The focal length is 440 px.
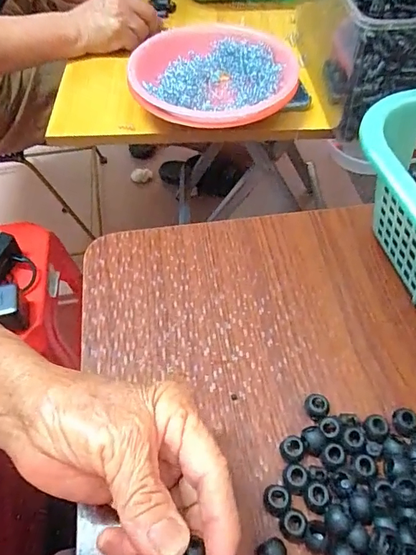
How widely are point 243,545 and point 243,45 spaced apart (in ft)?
1.788

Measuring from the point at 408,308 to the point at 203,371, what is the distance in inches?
6.40

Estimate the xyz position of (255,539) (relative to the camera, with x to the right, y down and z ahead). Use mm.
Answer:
(27, 148, 250)

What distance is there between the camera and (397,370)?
0.311 meters

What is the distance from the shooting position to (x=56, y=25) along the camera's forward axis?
60.6 centimetres

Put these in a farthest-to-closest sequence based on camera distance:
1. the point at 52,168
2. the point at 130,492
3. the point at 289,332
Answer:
the point at 52,168 → the point at 289,332 → the point at 130,492

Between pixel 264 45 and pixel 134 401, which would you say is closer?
pixel 134 401

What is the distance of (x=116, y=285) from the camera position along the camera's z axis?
0.352 metres

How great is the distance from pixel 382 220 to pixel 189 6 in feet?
1.942

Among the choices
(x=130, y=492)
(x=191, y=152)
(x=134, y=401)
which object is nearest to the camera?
(x=130, y=492)

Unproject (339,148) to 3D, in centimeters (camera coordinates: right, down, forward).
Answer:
(35.2, -34.5, 118.1)

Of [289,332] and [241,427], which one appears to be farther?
[289,332]

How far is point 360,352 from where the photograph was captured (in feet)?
1.048

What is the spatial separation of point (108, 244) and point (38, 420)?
19.6 centimetres

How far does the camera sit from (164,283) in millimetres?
352

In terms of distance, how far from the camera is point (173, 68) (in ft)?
1.796

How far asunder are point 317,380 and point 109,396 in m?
0.156

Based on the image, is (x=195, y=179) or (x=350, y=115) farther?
(x=195, y=179)

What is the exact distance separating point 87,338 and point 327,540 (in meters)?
0.201

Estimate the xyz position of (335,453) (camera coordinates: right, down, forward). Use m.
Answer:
(0.077, 0.106, 0.266)

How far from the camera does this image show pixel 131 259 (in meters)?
0.366

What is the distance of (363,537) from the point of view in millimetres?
235

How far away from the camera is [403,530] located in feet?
0.776
